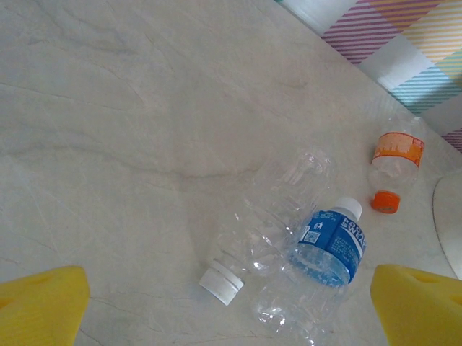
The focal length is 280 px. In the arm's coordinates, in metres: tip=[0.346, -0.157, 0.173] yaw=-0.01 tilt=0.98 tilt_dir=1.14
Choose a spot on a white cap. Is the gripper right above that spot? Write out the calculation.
White cap: pixel (219, 280)
Going straight down, the gripper lands at: (124, 288)
Offset right in the image: about 0.064 m
Offset up in the image: about 0.006 m
Image right, in the arm's axes = (cos(yaw), sin(yaw)) = (cos(-0.01), sin(-0.01)) = (1.000, -0.010)
Image up, in the arm's axes = (-sin(yaw), cos(yaw)) = (0.010, 1.000)
Move = offset right * image right + offset up * image up = 0.064 * (1.000, -0.010) + 0.006 * (0.010, 1.000) = (0.064, 0.005) m
Target = tip + move = (0.346, -0.157) + (0.064, 0.005) = (0.410, -0.152) m
Distance to move = sqrt(0.064^2 + 0.005^2) = 0.064 m
Lined up (within 0.02 m)? 0.064 >= 0.02, so no
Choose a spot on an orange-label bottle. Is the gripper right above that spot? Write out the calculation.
Orange-label bottle: pixel (400, 144)
Going straight down, the gripper lands at: (124, 288)
Offset right in the image: about 0.332 m
Offset up in the image: about 0.185 m
Image right, in the arm's axes = (cos(yaw), sin(yaw)) = (cos(-0.01), sin(-0.01)) = (1.000, -0.010)
Image up, in the arm's axes = (-sin(yaw), cos(yaw)) = (0.010, 1.000)
Move = offset right * image right + offset up * image up = 0.332 * (1.000, -0.010) + 0.185 * (0.010, 1.000) = (0.334, 0.182) m
Target = tip + move = (0.346, -0.157) + (0.334, 0.182) = (0.680, 0.025) m
Distance to move = sqrt(0.334^2 + 0.182^2) = 0.380 m
Lined up (within 0.02 m)? 0.380 >= 0.02, so no
